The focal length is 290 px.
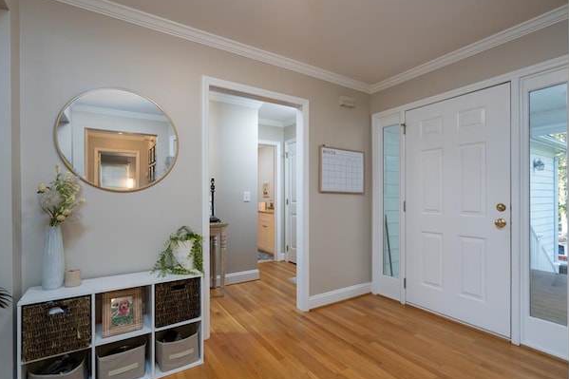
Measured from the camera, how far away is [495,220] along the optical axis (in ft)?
7.84

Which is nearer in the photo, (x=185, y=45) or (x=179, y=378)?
(x=179, y=378)

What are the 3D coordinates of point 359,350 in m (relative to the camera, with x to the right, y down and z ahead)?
(0.57, 1.22, 2.19)

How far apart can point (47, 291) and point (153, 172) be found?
94 centimetres

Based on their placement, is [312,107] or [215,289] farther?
[215,289]

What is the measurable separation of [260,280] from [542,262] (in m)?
3.05

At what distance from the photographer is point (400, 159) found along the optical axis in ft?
10.4

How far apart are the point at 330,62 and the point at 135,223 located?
2252mm

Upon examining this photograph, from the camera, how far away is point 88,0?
77.3 inches

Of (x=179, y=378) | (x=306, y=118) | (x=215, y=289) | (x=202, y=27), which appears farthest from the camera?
(x=215, y=289)

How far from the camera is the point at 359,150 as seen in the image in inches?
134

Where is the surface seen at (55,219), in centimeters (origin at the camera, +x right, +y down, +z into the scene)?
(-134, 18, 175)

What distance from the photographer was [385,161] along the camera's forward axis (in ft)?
11.1

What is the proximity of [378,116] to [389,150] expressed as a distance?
435mm

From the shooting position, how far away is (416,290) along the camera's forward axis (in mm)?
2989

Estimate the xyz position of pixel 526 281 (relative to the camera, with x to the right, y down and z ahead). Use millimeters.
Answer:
(1888, 718, 2217)

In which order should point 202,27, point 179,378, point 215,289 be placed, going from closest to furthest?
point 179,378
point 202,27
point 215,289

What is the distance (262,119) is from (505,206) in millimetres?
3799

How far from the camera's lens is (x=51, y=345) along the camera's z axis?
1611 mm

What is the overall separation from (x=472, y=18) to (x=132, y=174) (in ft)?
8.93

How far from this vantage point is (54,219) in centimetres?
175

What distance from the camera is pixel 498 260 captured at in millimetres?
2370

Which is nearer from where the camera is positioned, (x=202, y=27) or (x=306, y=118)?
(x=202, y=27)
